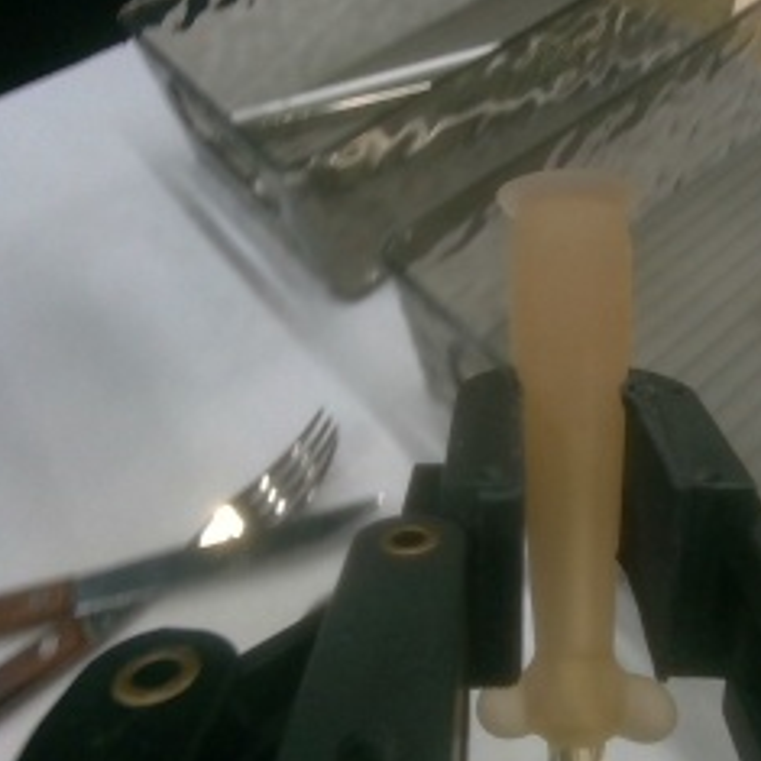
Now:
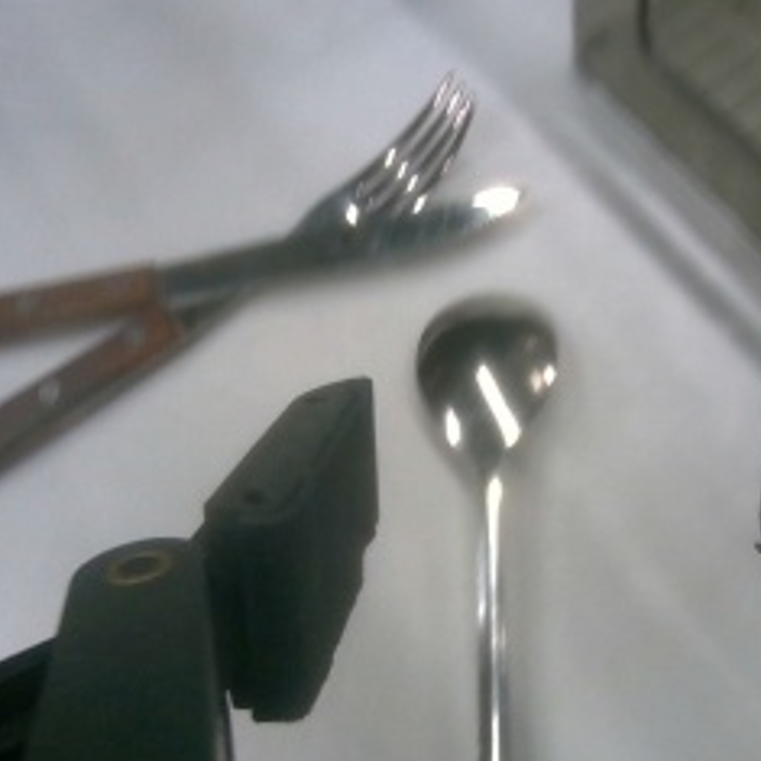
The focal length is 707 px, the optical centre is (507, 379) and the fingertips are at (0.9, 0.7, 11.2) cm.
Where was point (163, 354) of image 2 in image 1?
[73, 658]
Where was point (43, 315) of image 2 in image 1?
out of view
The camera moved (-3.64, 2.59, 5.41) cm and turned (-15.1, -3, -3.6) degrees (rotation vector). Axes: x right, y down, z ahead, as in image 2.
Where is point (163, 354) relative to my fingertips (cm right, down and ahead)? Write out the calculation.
In image 1: (73, 658)
Lens distortion: small
Without the rotation = (73, 658) rotated by (15.1, 3, 3.6) degrees = (136, 430)
Disparity in y = 430 - 354 = 76 px
Pixels from centre = 430 - 379 = 51 px
Depth = (focal length * move down - pixels from centre * move ahead) / disparity = (707 * 2.59 - 51 * 5.41) / 76 = (1831.13 - 275.91) / 76 = 1555.22 / 76 = 20.5 cm
Right of the camera = (x - centre x) * depth / focal length = (163 - 507) * 20.5 / 707 = -10.0 cm
Down from the camera = (y - centre y) * depth / focal length = (354 - 379) * 20.5 / 707 = -0.7 cm
Offset = (right, down, depth) - fingertips = (-10.0, -0.7, 20.5) - (0.9, 0.7, 11.2) = (-10.9, -1.4, 9.3) cm
Between the fingers? no
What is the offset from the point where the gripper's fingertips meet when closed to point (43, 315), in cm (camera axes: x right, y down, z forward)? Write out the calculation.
In image 1: out of view, so can't triangulate
Estimated depth: about 19.8 cm
Right of the camera = (x - centre x) * depth / focal length = (43 - 507) * 19.8 / 707 = -13.0 cm
Down from the camera = (y - centre y) * depth / focal length = (315 - 379) * 19.8 / 707 = -1.8 cm
Offset = (right, down, depth) - fingertips = (-13.0, -1.8, 19.8) - (0.9, 0.7, 11.2) = (-13.9, -2.5, 8.6) cm
Between the fingers? no
